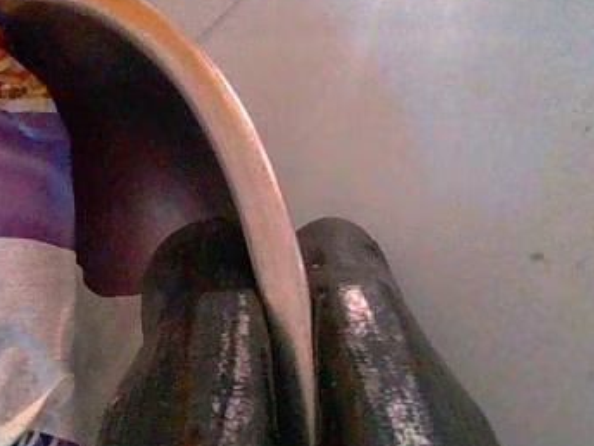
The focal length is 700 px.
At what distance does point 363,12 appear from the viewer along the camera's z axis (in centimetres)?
12.3

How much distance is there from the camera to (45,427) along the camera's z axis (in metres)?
0.084

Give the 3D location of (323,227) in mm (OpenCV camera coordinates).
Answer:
(3, 1, 86)

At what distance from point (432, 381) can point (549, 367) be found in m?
0.034

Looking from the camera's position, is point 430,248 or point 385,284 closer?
point 385,284

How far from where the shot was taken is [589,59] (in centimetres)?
10.5

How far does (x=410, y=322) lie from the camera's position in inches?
2.88

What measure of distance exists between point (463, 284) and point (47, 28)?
3.26 inches

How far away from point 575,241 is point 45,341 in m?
0.072

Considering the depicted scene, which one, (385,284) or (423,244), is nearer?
(385,284)

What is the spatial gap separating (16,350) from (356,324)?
0.048 meters

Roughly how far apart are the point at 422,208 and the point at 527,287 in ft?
0.061

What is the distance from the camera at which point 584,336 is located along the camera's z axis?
94 mm

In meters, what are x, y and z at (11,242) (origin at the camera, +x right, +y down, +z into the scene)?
(-0.041, 0.003, 0.097)

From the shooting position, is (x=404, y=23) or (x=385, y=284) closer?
(x=385, y=284)

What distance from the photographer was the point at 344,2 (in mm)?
126

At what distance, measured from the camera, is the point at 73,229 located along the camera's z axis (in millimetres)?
112

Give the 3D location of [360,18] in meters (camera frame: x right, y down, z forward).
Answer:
(0.011, -0.035, 0.123)

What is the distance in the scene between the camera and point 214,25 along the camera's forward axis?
0.137 metres

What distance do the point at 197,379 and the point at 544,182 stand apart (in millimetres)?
63

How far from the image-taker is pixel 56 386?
8.8 centimetres
